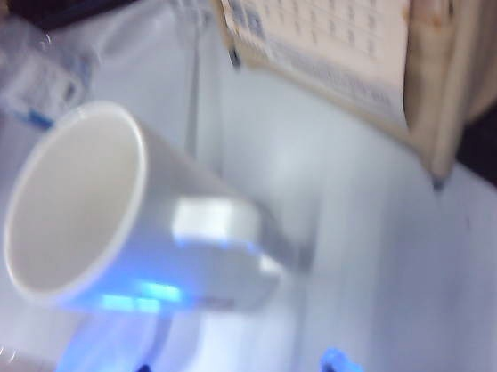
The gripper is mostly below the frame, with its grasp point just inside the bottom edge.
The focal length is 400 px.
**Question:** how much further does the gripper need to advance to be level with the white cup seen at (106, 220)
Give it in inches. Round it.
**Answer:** 4

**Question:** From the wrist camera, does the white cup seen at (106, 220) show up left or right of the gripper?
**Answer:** left

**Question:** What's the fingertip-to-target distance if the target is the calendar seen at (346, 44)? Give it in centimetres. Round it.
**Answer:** 16

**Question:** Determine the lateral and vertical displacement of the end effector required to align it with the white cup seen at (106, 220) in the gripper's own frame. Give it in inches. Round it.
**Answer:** left: 3, then down: 1

